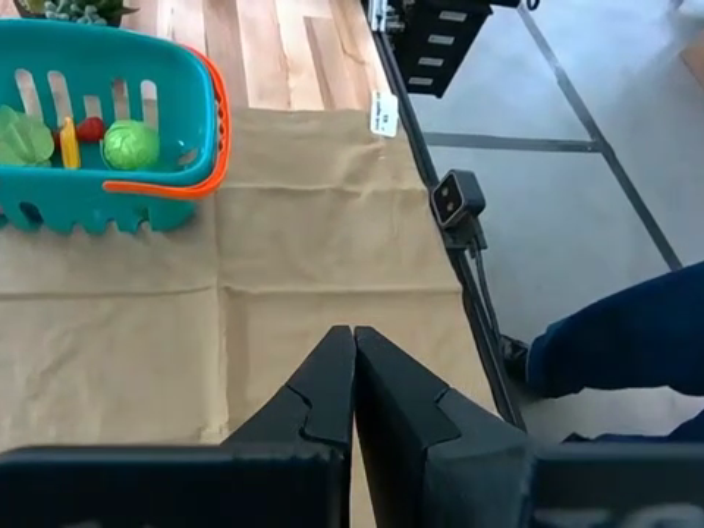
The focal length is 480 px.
Query: hey which is further back, the small red berry at pixel (91, 131) or the green leaf at pixel (18, 138)
Result: The small red berry
Query: depth from camera for point (502, 233)
In centimeters, please. No need to be exact. Write numbers in words.
Result: One hundred seventy-five centimetres
Query: How far does point (253, 383) lie from the point of view of this shot? In centimeters, please. No need to be exact. Write numbers in words.
Result: Thirty-six centimetres
Query: which is nearer, point (606, 53) or point (264, 294)
Result: Point (264, 294)
Query: In terms of depth, which comes first from the camera: point (396, 266) or point (544, 314)?
Result: Point (396, 266)
Query: From the camera, how far is point (495, 203)? In centimeters, please. No need to be exact. Write numbers in words.
Result: One hundred eighty-two centimetres
